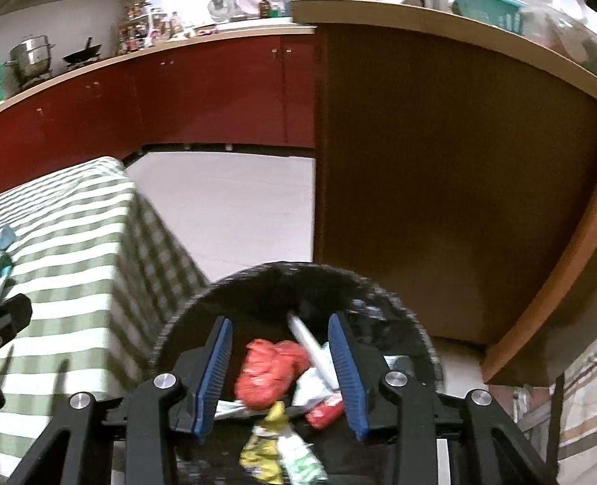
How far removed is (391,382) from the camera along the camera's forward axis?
0.075m

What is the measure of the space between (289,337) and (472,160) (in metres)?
0.400

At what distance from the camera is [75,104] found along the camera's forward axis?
3.764ft

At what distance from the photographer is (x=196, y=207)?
52.46 inches

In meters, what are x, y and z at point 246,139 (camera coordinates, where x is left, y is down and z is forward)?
(0.308, -0.623, 1.691)

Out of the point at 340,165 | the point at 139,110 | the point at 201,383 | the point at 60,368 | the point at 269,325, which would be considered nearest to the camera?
the point at 201,383

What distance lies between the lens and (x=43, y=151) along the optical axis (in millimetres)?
1027

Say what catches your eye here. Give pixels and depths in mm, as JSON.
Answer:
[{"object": "white tube", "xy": [309, 337], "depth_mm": 283}, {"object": "brown wooden counter panel", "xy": [443, 169], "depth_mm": 445}, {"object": "yellow wrapper", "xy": [268, 443], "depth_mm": 208}, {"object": "red wrapper", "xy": [270, 373], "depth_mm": 247}, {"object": "black bin", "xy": [299, 279], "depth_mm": 279}]

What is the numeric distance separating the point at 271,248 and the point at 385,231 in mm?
622

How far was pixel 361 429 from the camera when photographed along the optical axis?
6.4 cm

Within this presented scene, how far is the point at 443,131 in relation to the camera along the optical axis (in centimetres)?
40.4

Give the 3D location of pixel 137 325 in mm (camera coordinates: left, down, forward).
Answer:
(122, 63, 195)

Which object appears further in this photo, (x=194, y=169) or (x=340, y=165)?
(x=194, y=169)

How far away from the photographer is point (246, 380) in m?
0.235

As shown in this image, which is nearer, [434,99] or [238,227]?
[434,99]

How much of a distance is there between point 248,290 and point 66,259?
171mm

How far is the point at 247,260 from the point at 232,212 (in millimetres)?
318

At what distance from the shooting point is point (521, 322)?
56.0cm
